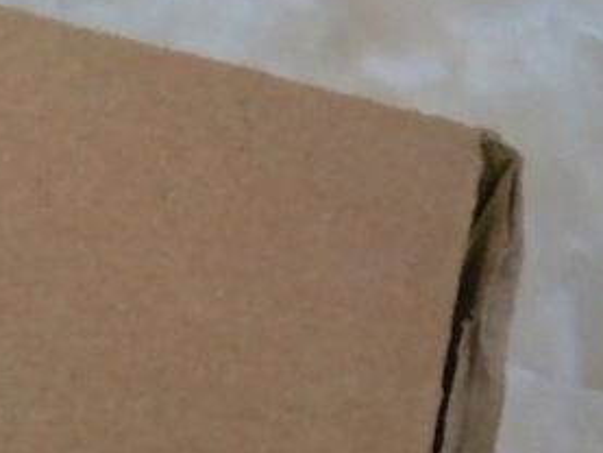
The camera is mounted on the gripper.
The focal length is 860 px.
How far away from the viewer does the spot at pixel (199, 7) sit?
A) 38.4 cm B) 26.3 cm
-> B
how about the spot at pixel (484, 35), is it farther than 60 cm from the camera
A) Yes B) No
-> B
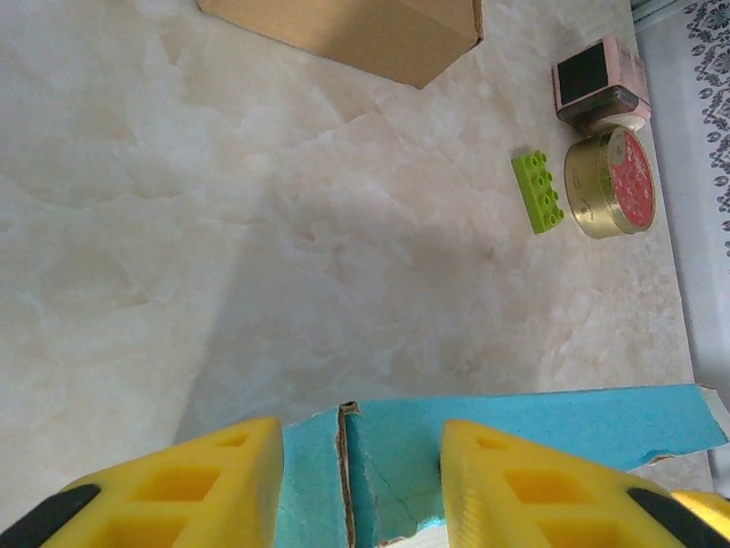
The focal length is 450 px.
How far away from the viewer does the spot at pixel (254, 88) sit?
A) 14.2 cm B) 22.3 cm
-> B
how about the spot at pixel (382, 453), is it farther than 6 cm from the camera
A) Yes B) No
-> A
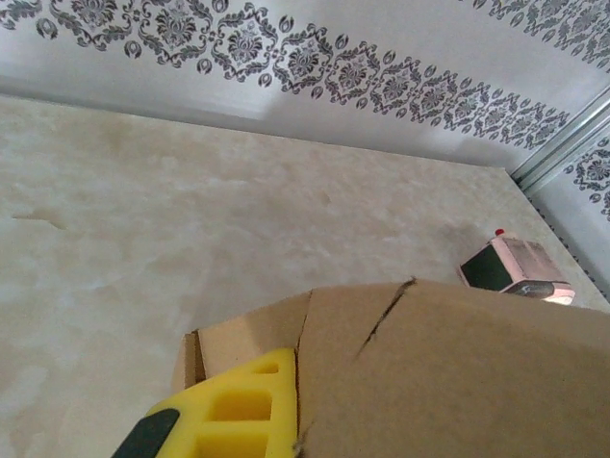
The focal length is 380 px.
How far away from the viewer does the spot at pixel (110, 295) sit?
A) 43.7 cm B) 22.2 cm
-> B
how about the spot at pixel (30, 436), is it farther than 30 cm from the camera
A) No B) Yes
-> A
